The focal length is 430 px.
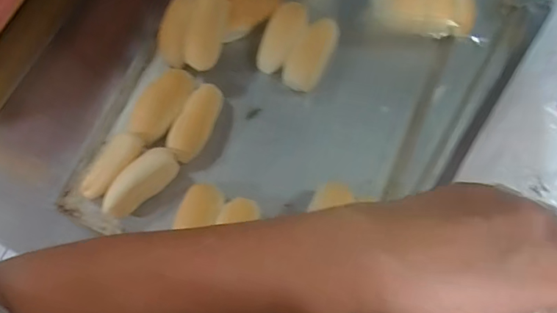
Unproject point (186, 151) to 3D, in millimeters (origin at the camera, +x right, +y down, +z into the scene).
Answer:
(-99, -5, 457)

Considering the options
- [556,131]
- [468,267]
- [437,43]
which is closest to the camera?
[468,267]

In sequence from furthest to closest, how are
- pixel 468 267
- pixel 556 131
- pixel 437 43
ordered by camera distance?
pixel 437 43 > pixel 556 131 > pixel 468 267

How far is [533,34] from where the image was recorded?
19.04 inches

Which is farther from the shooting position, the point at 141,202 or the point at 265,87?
the point at 265,87

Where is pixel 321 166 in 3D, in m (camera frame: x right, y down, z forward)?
(0.047, 0.011, 0.463)

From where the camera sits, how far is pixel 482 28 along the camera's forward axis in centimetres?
50.1

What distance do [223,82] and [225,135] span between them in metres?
0.065

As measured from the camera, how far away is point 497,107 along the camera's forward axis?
17.81 inches

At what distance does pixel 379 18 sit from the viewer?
48.3cm

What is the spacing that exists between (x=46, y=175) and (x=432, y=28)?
480mm

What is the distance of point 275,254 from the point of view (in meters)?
0.213

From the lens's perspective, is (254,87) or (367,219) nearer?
(367,219)

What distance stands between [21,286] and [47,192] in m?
0.350

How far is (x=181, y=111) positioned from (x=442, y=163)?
0.284 meters

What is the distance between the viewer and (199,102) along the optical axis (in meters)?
0.464

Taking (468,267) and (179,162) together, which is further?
(179,162)

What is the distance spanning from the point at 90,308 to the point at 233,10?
0.361 metres

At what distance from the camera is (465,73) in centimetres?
47.8

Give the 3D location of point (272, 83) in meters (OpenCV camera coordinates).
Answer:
(-0.007, -0.084, 0.491)

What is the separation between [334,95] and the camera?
19.19 inches

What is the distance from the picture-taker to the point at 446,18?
18.07 inches

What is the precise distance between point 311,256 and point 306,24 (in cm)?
32.9
